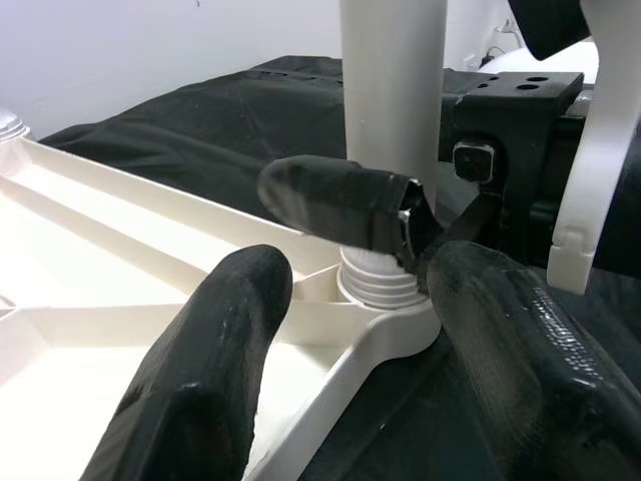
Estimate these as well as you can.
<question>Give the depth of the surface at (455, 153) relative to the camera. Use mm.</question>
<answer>136 millimeters</answer>
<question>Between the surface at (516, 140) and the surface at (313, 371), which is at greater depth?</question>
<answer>the surface at (313, 371)</answer>
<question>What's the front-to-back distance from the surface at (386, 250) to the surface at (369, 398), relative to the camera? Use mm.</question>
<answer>45 millimeters</answer>
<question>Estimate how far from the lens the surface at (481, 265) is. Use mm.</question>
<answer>77 millimeters</answer>
